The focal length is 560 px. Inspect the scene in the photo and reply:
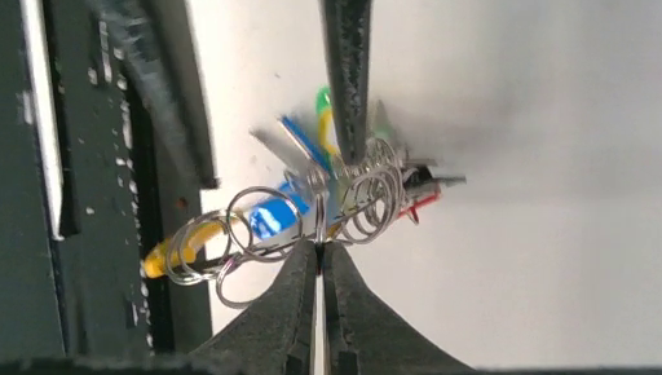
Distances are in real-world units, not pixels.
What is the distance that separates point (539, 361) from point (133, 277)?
0.255m

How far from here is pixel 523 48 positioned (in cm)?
30.0

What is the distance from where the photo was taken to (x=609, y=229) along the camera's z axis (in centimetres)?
31.3

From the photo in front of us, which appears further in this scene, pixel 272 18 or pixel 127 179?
pixel 127 179

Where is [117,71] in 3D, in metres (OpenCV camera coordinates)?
(-0.127, -0.069, 0.328)

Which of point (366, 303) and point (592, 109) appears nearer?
point (366, 303)

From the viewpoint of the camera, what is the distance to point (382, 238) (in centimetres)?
32.9

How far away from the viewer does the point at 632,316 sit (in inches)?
12.60

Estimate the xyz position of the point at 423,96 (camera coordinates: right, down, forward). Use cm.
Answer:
(5.2, -5.1, 31.1)

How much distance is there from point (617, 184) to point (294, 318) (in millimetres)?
273

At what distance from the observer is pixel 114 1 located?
0.099 metres

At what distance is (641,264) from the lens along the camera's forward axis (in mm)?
314

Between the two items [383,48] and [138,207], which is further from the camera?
[138,207]

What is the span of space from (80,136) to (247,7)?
0.425 ft

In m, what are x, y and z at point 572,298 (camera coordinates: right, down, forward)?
(0.140, 0.064, 0.323)

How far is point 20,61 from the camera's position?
1.082ft

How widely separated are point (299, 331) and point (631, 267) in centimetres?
28.9

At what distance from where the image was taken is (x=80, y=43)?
1.074ft

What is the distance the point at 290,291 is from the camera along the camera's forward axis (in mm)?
104

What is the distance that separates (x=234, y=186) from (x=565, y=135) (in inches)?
7.53

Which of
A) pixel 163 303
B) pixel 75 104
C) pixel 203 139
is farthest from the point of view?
pixel 163 303

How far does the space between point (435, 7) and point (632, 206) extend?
0.155m

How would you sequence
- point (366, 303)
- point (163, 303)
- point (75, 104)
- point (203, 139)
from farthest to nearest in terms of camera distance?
1. point (163, 303)
2. point (75, 104)
3. point (203, 139)
4. point (366, 303)
